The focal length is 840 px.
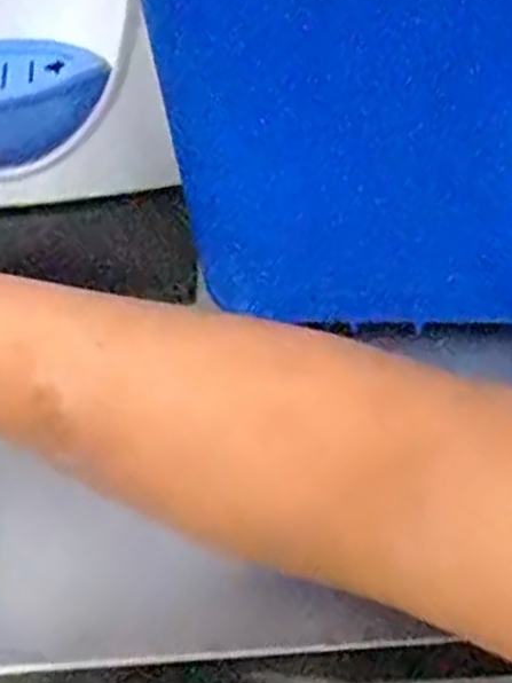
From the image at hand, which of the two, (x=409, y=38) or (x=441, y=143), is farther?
(x=441, y=143)

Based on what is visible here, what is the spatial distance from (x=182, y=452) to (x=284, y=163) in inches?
8.24

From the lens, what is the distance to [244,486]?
0.948 ft

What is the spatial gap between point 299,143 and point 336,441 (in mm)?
212

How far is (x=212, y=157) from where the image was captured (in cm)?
43.6

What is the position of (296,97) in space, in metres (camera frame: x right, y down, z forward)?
(0.020, -0.124, 0.419)

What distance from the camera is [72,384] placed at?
290 millimetres

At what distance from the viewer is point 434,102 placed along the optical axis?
0.417 metres

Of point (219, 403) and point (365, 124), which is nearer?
point (219, 403)

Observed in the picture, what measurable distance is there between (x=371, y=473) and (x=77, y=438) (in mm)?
100

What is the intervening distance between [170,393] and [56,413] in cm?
3.9

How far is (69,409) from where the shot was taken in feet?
0.952

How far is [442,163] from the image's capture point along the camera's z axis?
43.9 cm

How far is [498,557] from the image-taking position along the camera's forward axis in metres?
0.260

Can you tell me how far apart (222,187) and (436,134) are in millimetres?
118

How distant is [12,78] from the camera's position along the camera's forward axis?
0.541 meters

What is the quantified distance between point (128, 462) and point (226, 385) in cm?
4.4

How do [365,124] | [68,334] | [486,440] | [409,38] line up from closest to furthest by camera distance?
[486,440] < [68,334] < [409,38] < [365,124]

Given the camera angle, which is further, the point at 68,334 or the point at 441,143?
the point at 441,143

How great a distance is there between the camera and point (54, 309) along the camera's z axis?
0.301m

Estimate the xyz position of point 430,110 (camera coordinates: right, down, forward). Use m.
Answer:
(0.090, -0.120, 0.421)

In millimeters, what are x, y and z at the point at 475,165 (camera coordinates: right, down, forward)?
(118, -94, 436)

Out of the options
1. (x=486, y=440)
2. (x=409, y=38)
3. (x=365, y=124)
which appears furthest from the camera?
(x=365, y=124)
